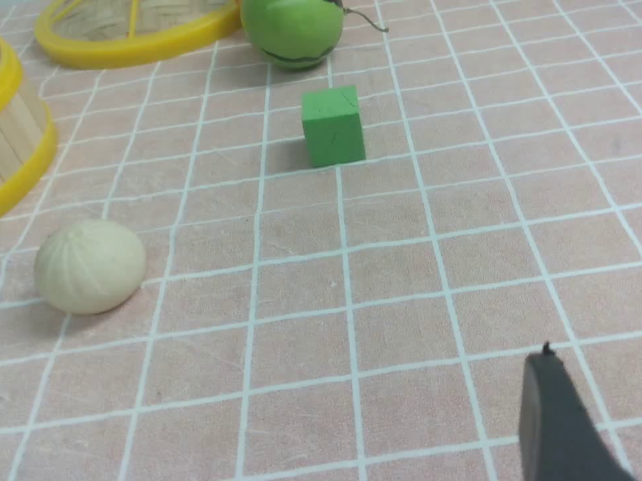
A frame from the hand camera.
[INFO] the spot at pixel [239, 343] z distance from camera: 291 millimeters.
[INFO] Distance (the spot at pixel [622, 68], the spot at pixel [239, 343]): 319 millimeters.
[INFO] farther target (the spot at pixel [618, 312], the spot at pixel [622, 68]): The spot at pixel [622, 68].
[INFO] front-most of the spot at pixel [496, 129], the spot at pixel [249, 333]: The spot at pixel [249, 333].
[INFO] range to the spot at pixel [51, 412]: 283 millimeters.
